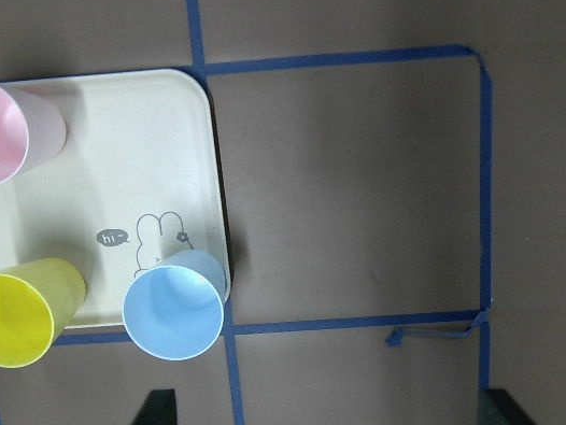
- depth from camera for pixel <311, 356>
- 456 mm
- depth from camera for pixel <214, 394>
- 467 mm
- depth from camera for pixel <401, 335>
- 450 mm
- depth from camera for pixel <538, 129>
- 409 mm
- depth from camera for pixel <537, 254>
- 431 mm
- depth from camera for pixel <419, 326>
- 449 mm
